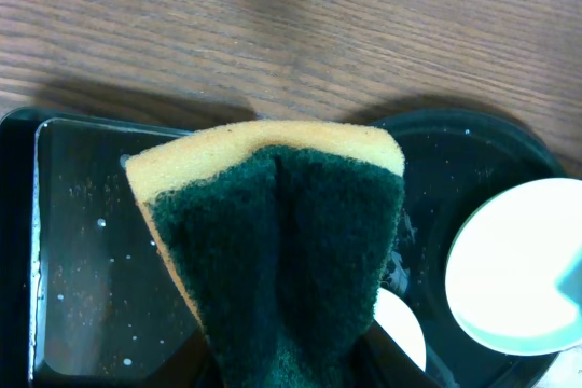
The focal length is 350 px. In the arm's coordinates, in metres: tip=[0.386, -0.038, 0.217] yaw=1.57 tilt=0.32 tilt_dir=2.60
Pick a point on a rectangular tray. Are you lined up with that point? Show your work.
Rectangular tray: pixel (17, 216)
Going straight down, the gripper lands at: (286, 318)
Gap right in the picture ~ -0.182 m
Gap up in the picture ~ -0.017 m (measured in the arm's xy plane; from this camera angle, the point appears above the landing spot)
Picture right, in the arm's axes = (cos(yaw), sin(yaw)) = (cos(1.57), sin(1.57)) = (0.001, 1.000)
Picture up, in the arm's axes = (-sin(yaw), cos(yaw)) = (-1.000, 0.001)
Move = gap right * picture right + gap up * picture up = -0.182 * (0.001, 1.000) + (-0.017) * (-1.000, 0.001) = (0.017, -0.182) m
Goal = tip + move = (0.386, -0.038) + (0.017, -0.182) = (0.403, -0.220) m
Length of the move = sqrt(0.017**2 + (-0.182)**2) = 0.183 m
Lined up (within 0.02 m)? 0.183 >= 0.02, so no
